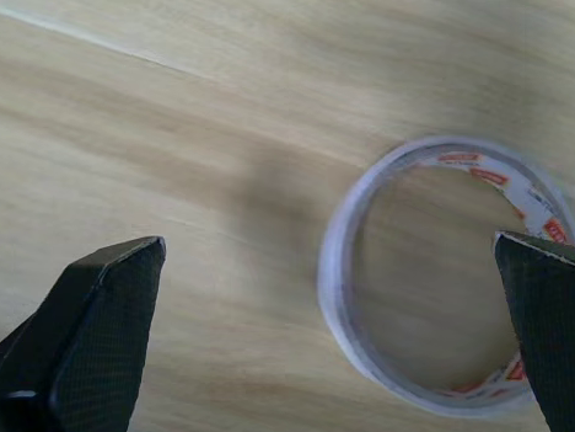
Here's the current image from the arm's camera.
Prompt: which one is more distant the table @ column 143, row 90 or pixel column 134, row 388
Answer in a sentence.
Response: Of the table @ column 143, row 90 and pixel column 134, row 388, the more remote from the camera is the table @ column 143, row 90.

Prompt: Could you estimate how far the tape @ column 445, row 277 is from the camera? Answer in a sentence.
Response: Seen from the camera, the tape @ column 445, row 277 lies at a depth of 0.172 meters.

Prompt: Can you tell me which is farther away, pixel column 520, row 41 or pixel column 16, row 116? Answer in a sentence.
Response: In terms of distance to the camera, between pixel column 520, row 41 and pixel column 16, row 116 the larger belongs to pixel column 520, row 41.

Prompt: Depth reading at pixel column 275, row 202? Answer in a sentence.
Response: Pixel column 275, row 202 has a depth from the camera of 0.165 meters.

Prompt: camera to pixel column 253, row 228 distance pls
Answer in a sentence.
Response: Pixel column 253, row 228 appears at a camera distance of 0.163 meters.

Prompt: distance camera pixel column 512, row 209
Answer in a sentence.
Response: The range from the camera to pixel column 512, row 209 is 0.181 meters.

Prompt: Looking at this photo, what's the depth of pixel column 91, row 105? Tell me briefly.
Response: Pixel column 91, row 105 is at a depth of 0.160 meters.

